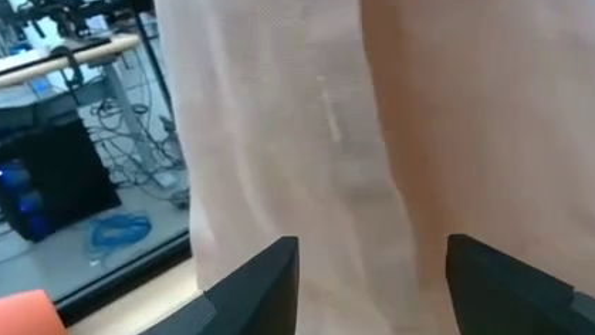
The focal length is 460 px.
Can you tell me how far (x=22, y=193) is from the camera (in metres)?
2.269

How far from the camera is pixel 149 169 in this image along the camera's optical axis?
2.684 m

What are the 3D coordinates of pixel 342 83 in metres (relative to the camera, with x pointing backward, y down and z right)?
(-0.105, -0.019, 0.011)

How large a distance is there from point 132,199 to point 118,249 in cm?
47.1

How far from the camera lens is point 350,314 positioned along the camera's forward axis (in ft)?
0.412

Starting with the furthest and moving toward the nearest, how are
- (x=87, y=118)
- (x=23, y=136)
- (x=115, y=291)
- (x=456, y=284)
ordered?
(x=87, y=118) → (x=23, y=136) → (x=115, y=291) → (x=456, y=284)

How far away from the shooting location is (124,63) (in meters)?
2.633

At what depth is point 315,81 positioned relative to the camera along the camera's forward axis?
4.28 inches

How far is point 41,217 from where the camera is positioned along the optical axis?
2.336m

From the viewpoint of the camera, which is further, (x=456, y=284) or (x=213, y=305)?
(x=456, y=284)

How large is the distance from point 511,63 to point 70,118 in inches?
99.14

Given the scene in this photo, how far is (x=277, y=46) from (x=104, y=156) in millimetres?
2665

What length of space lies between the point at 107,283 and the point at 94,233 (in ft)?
6.695

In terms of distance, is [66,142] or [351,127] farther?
[66,142]

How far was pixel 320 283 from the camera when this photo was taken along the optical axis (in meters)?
0.129

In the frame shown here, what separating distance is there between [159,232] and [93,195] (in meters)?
0.529

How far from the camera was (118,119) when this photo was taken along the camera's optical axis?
268.5 centimetres

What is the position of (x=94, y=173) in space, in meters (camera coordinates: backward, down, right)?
(-2.408, 0.033, -1.027)

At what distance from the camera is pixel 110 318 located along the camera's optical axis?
0.383 m

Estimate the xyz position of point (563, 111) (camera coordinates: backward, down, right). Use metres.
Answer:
(-0.105, -0.013, 0.064)

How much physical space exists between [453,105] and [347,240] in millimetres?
43

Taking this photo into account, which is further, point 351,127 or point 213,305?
point 351,127

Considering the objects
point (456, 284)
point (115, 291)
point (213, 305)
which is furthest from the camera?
point (115, 291)
